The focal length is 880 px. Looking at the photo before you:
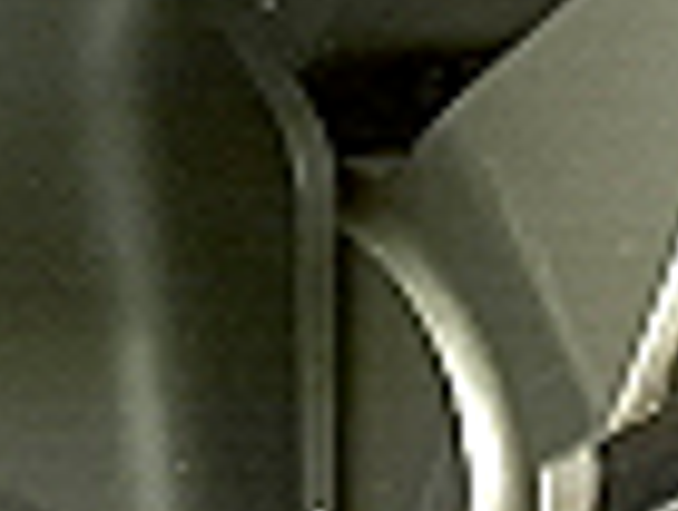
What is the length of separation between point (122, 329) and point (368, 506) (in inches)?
3.06

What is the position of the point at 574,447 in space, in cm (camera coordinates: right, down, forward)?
(4.9, 4.0, 18.3)

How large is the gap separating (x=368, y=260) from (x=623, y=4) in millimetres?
77

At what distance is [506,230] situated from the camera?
0.19 m

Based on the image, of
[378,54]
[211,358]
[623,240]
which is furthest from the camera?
[378,54]

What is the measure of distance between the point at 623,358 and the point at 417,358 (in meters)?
0.05

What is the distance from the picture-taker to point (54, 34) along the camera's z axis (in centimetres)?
19.9

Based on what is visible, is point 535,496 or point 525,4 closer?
point 535,496

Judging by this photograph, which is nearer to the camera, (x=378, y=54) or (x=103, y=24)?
(x=103, y=24)

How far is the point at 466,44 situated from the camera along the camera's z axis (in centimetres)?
30.6

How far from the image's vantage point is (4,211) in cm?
20.0

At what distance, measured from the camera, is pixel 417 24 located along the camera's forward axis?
29.2 cm

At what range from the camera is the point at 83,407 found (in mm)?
219

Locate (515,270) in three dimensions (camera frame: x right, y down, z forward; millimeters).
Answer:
(38, 3, 188)

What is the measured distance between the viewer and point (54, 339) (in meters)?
0.21

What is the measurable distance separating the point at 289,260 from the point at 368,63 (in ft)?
0.35

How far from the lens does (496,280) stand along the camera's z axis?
19.0cm

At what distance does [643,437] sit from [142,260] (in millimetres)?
130

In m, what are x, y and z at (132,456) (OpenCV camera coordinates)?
(-0.053, 0.052, 0.228)

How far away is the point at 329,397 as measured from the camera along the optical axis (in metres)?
0.21

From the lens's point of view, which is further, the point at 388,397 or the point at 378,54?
the point at 378,54

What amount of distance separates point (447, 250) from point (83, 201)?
3.39 inches

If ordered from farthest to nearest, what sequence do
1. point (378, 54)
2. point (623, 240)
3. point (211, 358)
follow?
point (378, 54)
point (211, 358)
point (623, 240)
